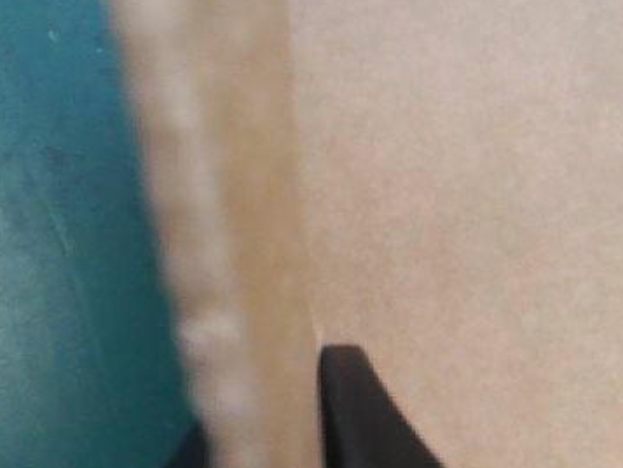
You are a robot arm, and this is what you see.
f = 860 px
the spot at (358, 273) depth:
19.0 cm
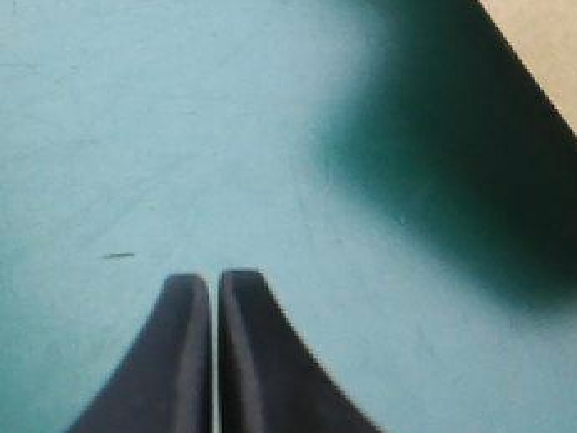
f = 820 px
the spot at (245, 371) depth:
9.1 cm
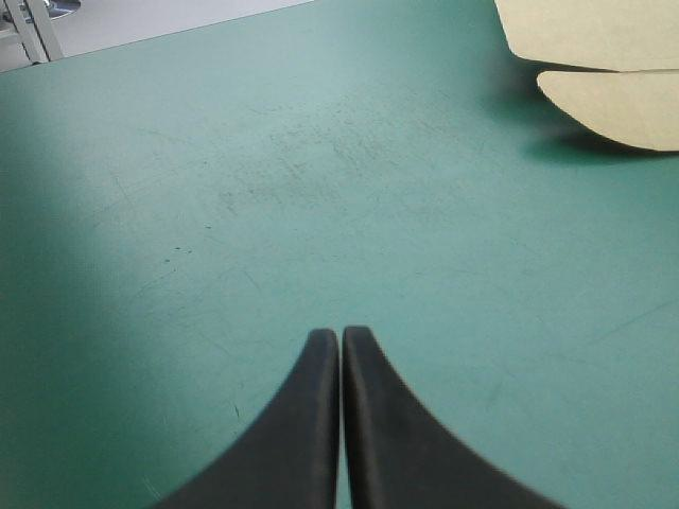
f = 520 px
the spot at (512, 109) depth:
51.5 cm
